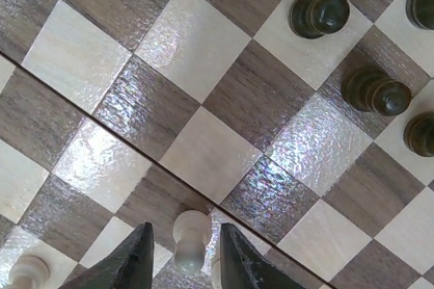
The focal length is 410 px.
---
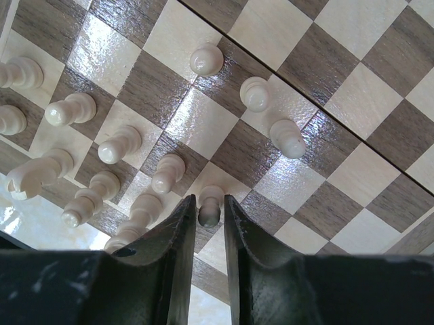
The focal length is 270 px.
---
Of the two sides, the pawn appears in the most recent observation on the left.
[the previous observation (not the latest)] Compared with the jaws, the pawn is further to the right in the image.
